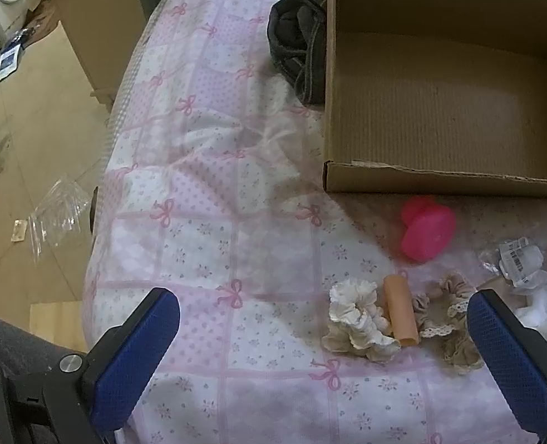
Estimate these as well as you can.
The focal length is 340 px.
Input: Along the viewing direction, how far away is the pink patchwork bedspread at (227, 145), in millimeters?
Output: 311 mm.
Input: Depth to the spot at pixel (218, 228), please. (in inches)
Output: 10.8 in.
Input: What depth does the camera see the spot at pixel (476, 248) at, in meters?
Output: 0.242 m.
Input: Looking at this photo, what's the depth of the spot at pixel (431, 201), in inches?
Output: 9.4 in.
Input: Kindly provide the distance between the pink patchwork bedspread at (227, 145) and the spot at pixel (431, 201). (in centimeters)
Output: 18.5 cm.
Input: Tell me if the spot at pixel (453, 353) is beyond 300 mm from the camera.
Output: Nope.
